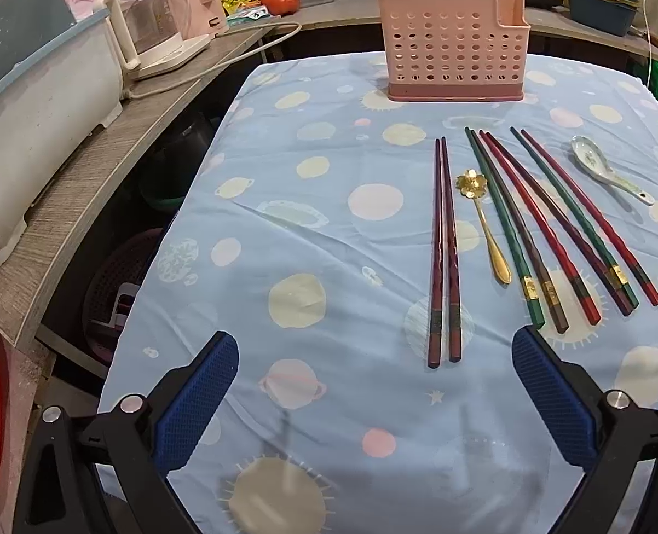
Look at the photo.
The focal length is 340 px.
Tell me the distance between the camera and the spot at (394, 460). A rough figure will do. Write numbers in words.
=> One hundred seventy-two millimetres.
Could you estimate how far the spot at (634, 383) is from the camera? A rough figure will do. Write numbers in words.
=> One hundred forty-seven millimetres.
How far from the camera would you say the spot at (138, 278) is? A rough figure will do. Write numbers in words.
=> Six hundred six millimetres.
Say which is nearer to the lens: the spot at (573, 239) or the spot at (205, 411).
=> The spot at (205, 411).
